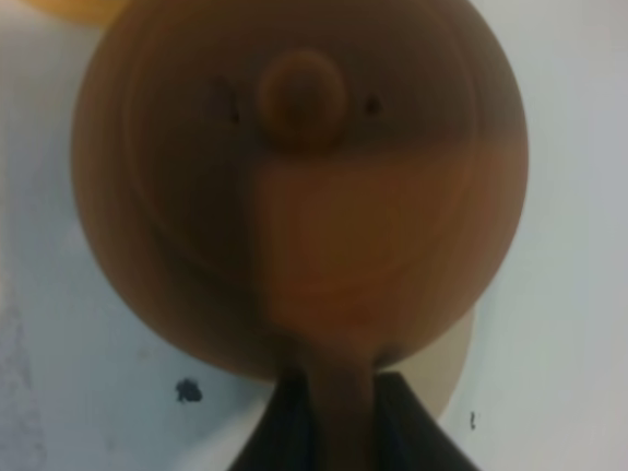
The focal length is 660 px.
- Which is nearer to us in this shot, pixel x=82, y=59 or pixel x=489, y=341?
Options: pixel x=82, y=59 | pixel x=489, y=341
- pixel x=82, y=59
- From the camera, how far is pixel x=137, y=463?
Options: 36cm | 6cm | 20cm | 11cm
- 20cm
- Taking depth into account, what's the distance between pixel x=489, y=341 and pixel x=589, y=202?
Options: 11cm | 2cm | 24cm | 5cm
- 11cm
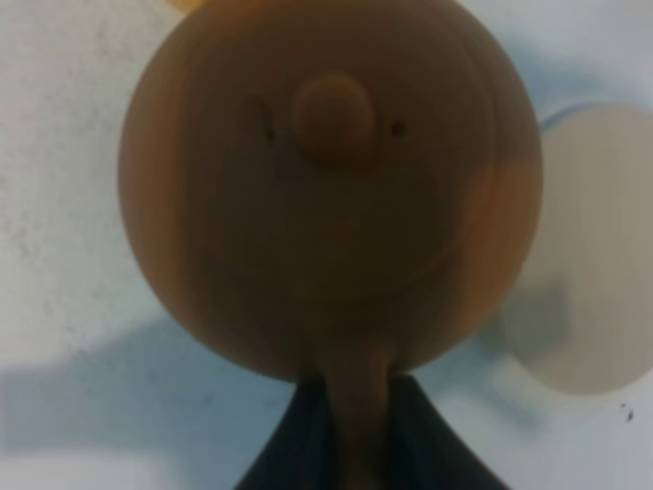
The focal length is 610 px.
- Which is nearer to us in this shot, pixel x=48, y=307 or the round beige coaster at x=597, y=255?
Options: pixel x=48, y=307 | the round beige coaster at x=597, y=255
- pixel x=48, y=307
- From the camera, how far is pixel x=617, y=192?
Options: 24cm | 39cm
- 24cm
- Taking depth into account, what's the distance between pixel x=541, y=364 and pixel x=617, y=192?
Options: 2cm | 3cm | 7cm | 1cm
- 7cm
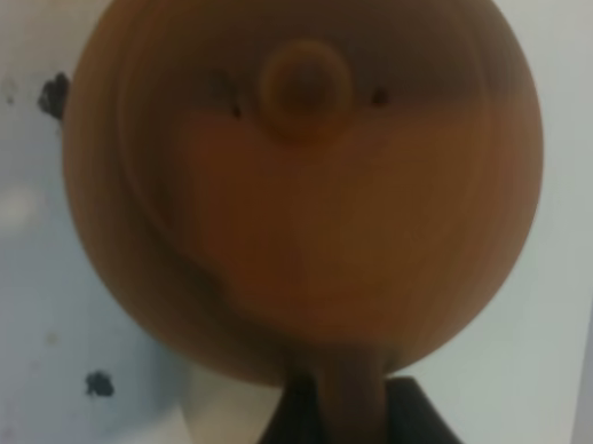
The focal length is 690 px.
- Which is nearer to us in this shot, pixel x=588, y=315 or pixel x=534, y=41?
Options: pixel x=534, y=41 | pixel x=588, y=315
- pixel x=534, y=41
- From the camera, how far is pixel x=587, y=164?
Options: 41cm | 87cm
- 41cm
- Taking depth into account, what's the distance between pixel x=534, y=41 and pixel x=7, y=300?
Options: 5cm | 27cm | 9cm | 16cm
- 27cm
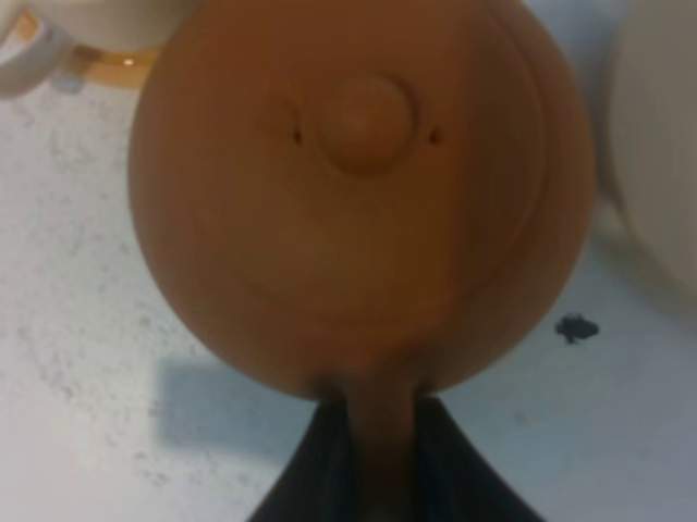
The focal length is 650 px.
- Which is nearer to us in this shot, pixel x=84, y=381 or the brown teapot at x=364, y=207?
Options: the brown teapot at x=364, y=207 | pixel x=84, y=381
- the brown teapot at x=364, y=207
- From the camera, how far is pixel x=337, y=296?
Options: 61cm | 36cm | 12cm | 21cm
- 12cm
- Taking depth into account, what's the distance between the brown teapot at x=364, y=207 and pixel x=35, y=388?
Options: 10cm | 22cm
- 10cm
